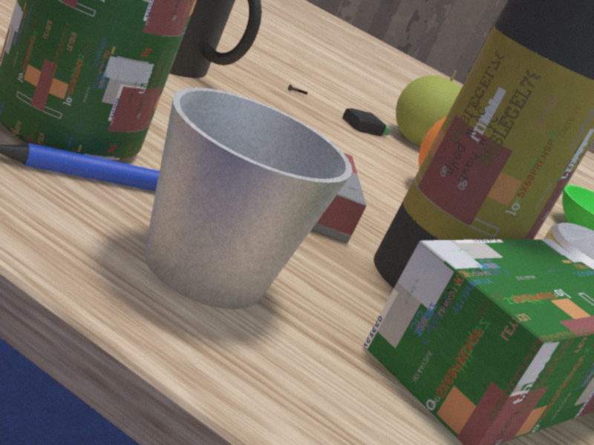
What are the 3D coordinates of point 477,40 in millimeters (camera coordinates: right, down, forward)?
(852, -859, 3939)

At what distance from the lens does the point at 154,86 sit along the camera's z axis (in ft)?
1.475

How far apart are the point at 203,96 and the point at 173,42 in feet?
0.215

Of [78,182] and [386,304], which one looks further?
[78,182]

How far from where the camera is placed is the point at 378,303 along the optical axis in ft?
1.477

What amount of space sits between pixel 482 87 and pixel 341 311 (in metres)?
0.138

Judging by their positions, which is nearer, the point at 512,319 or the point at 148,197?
the point at 512,319

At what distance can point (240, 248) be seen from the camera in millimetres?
359

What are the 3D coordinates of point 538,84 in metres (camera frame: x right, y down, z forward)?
(0.121, -0.069, 0.417)

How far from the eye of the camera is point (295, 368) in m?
0.361

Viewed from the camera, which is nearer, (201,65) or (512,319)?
(512,319)

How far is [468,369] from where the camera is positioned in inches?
14.19

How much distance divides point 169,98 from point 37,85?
0.184m

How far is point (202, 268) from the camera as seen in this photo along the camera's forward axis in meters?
0.365

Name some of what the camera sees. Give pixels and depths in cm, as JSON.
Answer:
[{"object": "marker", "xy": [82, 165], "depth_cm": 42.9}, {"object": "cup", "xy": [235, 198], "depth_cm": 34.4}]

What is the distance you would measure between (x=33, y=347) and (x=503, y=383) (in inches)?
7.61

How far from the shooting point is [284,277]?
43.1 cm

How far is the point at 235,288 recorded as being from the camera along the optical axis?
14.68 inches
